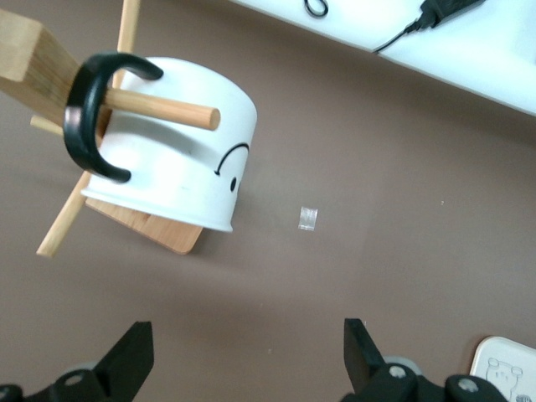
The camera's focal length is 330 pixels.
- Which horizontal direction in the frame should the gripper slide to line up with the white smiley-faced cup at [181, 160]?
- left
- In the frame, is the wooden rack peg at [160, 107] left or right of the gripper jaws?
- left
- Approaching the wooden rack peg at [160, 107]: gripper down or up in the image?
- up
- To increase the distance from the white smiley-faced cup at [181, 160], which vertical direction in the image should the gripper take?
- down
